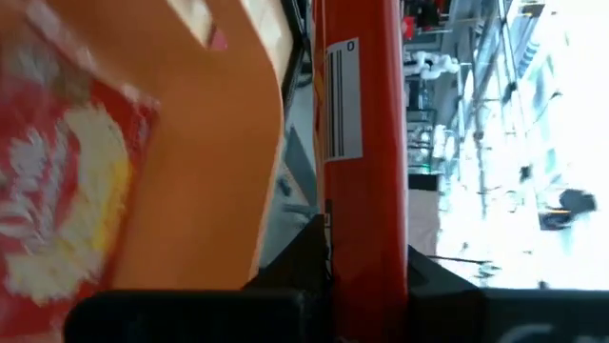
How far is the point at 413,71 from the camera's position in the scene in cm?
329.8

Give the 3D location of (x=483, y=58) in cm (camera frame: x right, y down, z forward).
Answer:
(238.4, -153.0, 412.8)

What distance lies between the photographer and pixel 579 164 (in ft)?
10.232

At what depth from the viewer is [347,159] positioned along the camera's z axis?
6.2 cm

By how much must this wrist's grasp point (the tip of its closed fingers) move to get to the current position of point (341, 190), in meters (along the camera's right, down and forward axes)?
(-0.004, -0.015, -0.047)

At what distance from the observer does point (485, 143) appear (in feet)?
13.582

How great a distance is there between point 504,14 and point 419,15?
1.073m

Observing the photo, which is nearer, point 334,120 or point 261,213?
point 334,120

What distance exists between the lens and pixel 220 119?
0.805 ft

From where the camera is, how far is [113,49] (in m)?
0.201

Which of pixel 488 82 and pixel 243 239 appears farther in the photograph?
pixel 488 82

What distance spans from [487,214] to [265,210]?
14.799 ft

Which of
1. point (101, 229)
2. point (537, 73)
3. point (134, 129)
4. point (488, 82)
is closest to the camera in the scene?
point (101, 229)

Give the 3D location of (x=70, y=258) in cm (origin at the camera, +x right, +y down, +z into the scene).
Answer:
(-13.8, 5.0, 17.9)

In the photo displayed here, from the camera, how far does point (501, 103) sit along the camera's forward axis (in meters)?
4.005

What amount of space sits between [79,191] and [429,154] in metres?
4.852

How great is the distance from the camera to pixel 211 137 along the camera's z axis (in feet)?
0.814

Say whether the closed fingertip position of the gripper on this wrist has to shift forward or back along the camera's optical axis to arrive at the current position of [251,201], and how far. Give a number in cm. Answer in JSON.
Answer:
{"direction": "forward", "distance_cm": 12.0}

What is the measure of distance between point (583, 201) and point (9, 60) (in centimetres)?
414.3

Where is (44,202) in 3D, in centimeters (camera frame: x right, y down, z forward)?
(-14.0, 1.6, 16.3)

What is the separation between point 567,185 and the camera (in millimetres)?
3226

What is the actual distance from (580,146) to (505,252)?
147.2 cm

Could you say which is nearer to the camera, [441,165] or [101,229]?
[101,229]

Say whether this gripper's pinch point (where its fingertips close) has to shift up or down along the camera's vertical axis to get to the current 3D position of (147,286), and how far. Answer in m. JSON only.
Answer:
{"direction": "down", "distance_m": 0.062}

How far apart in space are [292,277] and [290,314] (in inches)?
1.08

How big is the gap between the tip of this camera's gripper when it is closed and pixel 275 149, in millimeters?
140

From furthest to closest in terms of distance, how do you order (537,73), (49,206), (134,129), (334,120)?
(537,73) → (134,129) → (49,206) → (334,120)
